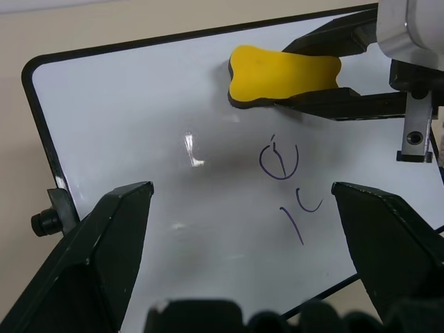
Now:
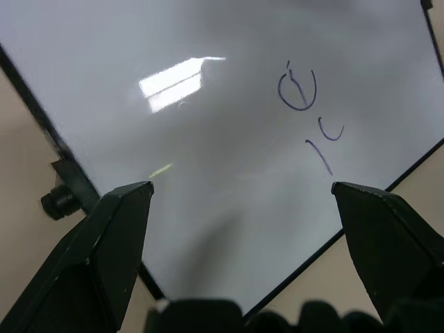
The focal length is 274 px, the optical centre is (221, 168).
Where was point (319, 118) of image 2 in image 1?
[297, 189]
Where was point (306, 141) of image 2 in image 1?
[281, 208]
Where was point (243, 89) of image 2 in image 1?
[226, 153]
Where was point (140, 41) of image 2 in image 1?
[144, 104]
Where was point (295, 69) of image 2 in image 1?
[280, 142]
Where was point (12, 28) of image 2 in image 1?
[47, 84]
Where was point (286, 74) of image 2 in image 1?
[270, 146]
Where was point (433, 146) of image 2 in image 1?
hidden
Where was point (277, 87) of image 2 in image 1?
[259, 156]
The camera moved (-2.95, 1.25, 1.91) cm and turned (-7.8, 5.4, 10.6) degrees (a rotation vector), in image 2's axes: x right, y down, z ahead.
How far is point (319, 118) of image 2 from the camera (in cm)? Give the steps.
Same point in image 1: (297, 189)
Lens distortion: small
With the camera's turn undone = (297, 189) rotated by (7.8, -5.4, -10.6) degrees = (269, 140)
Parallax in x = 269 − 319 = -50 px
Pixels from centre = 269 − 221 = 48 px
Depth = (focal length × move right − pixels from centre × move ahead) ÷ parallax = (274 × (-2.95) − 48 × 1.91) ÷ (-50) = (-808.3 − 91.68) ÷ (-50) = -899.98 ÷ (-50) = 18.0 cm
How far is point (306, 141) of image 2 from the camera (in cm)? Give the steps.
Same point in image 1: (281, 208)
Lens distortion: small
With the camera's turn undone = (281, 208) rotated by (7.8, -5.4, -10.6) degrees = (257, 161)
Parallax in x = 257 − 306 = -49 px
Pixels from centre = 257 − 221 = 36 px
Depth = (focal length × move right − pixels from centre × move ahead) ÷ parallax = (274 × (-2.95) − 36 × 1.91) ÷ (-49) = (-808.3 − 68.76) ÷ (-49) = -877.06 ÷ (-49) = 17.9 cm
